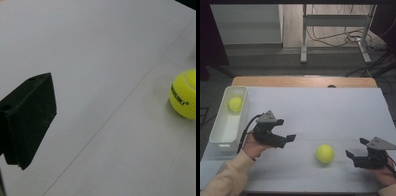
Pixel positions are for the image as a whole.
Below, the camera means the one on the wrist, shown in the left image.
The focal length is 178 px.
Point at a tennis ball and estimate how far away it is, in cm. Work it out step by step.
Location: (188, 93)
Edge pixels: (185, 116), (191, 69)
Apparent size = √((191 − 185)² + (116 − 69)²) = 47 px
True size ≈ 5.9 cm
Depth = focal length × true size ÷ apparent size = 178 × 5.9 ÷ 47 = 22.3 cm
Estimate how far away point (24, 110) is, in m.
0.070
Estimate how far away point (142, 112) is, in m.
0.242
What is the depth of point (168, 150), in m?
0.217
